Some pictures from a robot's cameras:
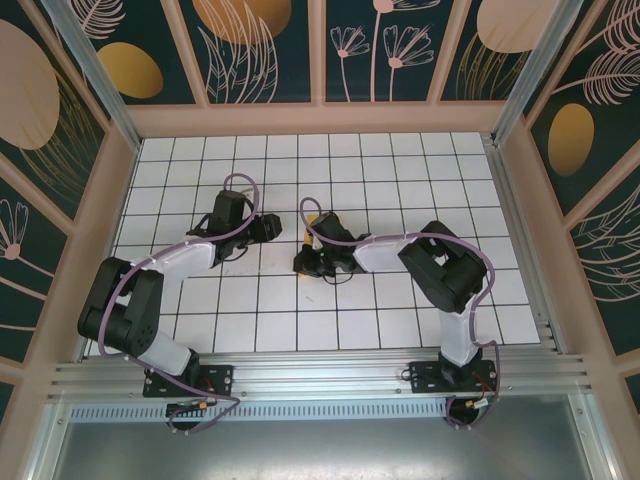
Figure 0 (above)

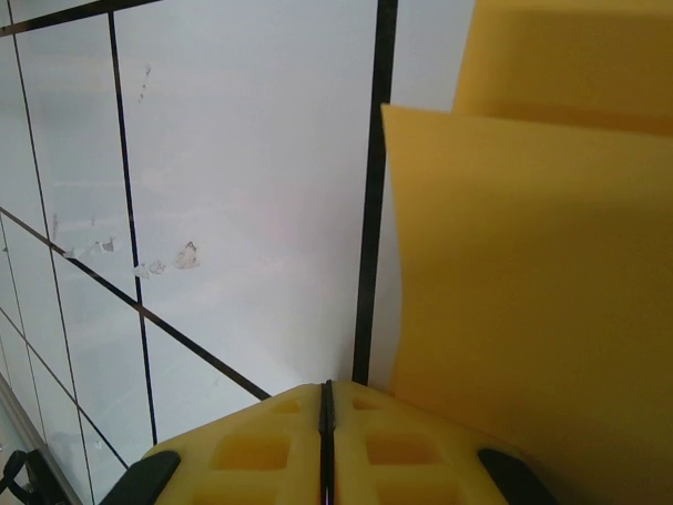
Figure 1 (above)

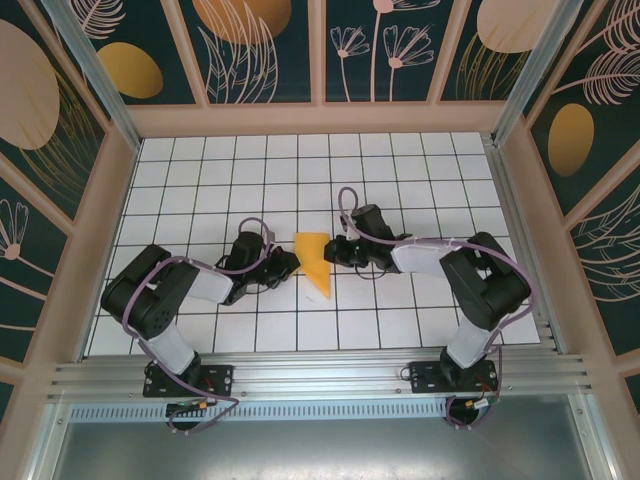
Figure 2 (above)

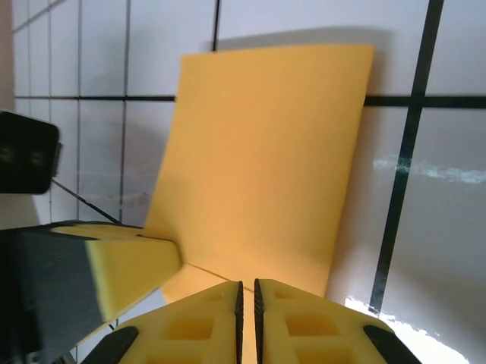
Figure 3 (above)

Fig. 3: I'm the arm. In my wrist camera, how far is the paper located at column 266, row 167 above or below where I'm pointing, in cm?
Up 2.3 cm
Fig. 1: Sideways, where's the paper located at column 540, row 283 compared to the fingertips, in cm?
Right 3.0 cm
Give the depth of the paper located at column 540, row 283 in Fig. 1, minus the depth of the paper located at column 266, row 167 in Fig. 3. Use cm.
-6.4 cm
